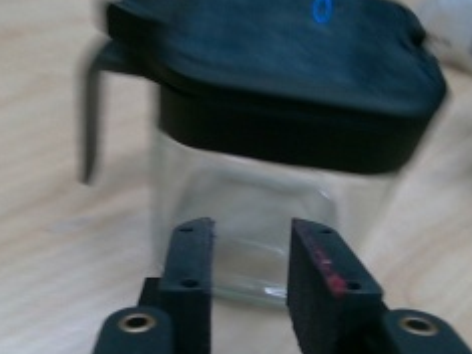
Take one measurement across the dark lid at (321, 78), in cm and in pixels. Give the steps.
True size ≈ 9.3 cm
Edges: (102, 51), (444, 94)
Apparent size = √((444 - 102)² + (94 - 51)²) = 345 px
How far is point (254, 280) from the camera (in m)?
0.168
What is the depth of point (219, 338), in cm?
15.2
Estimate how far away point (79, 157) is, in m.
0.209
